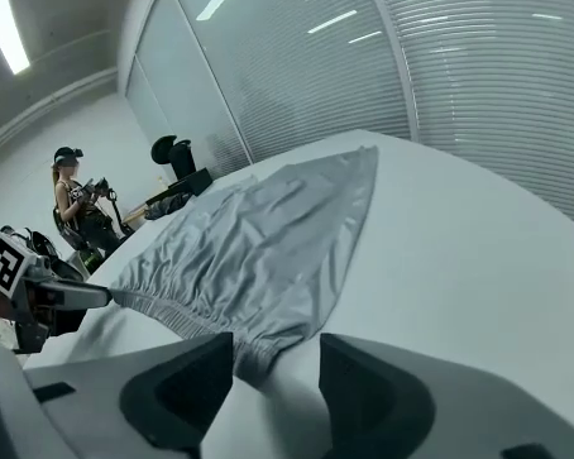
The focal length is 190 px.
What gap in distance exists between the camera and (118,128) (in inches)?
80.23

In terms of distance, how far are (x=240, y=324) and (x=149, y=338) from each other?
121 millimetres

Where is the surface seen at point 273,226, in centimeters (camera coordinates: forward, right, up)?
(25.7, -1.8, 0.3)

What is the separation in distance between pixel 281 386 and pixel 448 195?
259 mm

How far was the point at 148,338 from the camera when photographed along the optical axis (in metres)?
0.164

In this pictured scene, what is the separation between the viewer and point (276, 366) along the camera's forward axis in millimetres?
114

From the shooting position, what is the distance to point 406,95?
59.8cm

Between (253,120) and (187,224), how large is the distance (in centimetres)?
101.6

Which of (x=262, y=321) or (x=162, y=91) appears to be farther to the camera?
(x=162, y=91)

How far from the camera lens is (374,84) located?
651 millimetres

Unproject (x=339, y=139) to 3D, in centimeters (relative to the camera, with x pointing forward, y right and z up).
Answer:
(65.4, 19.3, 32.7)

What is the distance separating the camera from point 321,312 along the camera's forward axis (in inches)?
5.46

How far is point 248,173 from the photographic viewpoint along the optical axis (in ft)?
2.237

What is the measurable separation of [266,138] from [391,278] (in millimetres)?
1239

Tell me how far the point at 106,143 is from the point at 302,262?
3.408m

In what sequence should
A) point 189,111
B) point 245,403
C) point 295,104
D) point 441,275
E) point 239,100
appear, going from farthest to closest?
point 189,111 > point 239,100 > point 295,104 > point 441,275 > point 245,403

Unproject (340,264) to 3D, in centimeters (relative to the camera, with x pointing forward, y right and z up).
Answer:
(17.1, 4.9, -3.2)

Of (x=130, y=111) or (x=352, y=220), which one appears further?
(x=130, y=111)

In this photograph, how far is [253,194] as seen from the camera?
40.2 cm

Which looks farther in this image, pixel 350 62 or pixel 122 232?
pixel 122 232

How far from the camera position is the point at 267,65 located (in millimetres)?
838

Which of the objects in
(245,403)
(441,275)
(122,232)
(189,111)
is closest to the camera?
(245,403)

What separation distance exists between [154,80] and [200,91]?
0.818 meters
